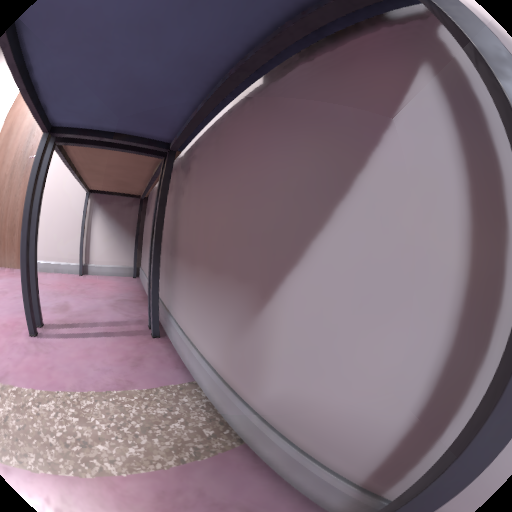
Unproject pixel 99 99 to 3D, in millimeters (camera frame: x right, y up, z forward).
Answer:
(-426, 426, 313)

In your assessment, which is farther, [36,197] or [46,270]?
[46,270]

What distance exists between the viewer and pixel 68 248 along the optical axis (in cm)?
125.4

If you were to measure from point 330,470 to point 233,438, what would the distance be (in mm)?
223

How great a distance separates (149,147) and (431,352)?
0.890 m

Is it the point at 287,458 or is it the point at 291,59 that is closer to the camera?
the point at 287,458

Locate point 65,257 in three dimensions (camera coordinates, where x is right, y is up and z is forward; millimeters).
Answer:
(-1694, -13, 1240)

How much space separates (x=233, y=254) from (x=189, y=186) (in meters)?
0.387

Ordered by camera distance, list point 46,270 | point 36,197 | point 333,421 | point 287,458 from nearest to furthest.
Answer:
point 333,421
point 287,458
point 36,197
point 46,270

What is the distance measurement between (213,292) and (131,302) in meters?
0.885

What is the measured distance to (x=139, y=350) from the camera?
571 millimetres

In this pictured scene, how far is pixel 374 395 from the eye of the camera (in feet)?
0.489

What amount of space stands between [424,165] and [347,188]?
3.53 inches

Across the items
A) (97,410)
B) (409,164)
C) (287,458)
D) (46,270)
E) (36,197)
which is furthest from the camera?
(46,270)

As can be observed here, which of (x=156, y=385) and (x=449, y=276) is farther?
(x=156, y=385)

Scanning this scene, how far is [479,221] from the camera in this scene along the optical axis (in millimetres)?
90

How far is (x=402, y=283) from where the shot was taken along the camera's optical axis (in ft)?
0.486

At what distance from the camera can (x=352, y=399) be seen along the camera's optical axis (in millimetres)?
167

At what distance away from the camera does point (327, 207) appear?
8.62 inches

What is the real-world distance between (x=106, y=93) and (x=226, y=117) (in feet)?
1.143

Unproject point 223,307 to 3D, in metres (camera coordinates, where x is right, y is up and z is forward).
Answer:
(-0.065, -0.103, 0.394)

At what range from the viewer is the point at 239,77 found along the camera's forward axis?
29.1cm

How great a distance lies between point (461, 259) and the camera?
104 millimetres
